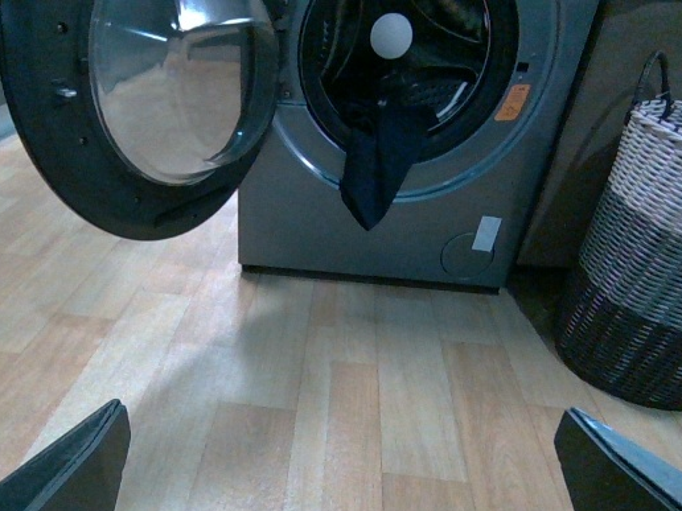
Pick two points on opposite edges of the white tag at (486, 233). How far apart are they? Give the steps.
Physical size ~ 7.1 cm
Opposite edges: (481, 250), (492, 217)
Size in pixels = sqrt((492 - 481)**2 + (250 - 217)**2) = 35 px
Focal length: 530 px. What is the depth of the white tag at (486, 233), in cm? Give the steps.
Distance from the camera = focal length * physical size / size in pixels = 530 * 7.1 / 35 = 107.5 cm
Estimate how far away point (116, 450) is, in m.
0.096
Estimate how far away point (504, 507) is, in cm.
72.1
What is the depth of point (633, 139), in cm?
85.4
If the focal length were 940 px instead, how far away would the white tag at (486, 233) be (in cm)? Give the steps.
Distance from the camera = focal length * physical size / size in pixels = 940 * 7.1 / 35 = 190.7 cm
